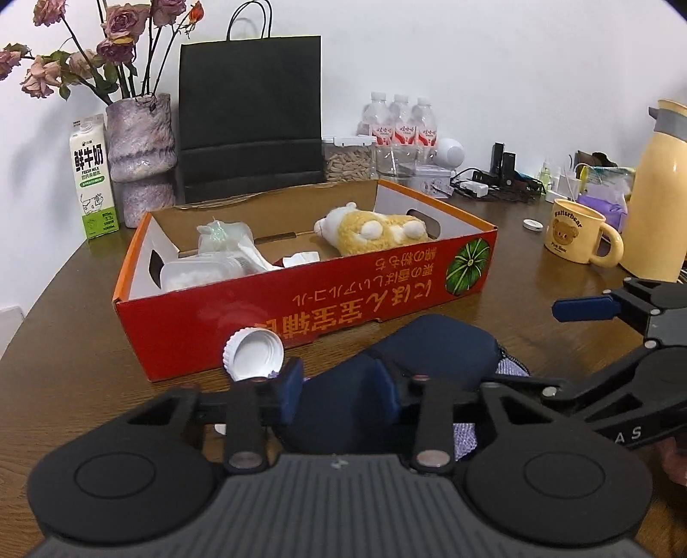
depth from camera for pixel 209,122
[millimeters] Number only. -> 458
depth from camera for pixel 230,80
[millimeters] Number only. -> 437
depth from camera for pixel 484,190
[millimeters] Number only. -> 694
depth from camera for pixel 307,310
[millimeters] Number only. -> 224
